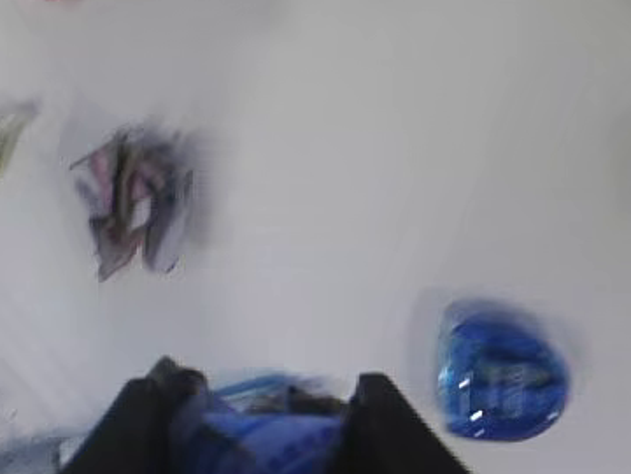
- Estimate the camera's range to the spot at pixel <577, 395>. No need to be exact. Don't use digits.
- Three hundred thirteen millimetres.
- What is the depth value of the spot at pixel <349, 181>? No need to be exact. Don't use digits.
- Two hundred ninety-six millimetres.
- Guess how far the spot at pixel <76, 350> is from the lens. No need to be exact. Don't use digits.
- Two hundred ninety-two millimetres.
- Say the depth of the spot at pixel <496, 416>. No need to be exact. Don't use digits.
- Two hundred ninety-three millimetres.
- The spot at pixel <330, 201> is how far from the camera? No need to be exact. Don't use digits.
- Two hundred ninety-six millimetres.
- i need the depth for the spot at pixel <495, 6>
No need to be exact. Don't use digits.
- Two hundred ninety-two millimetres.
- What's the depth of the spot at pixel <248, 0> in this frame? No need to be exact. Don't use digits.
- Two hundred eighty-four millimetres.
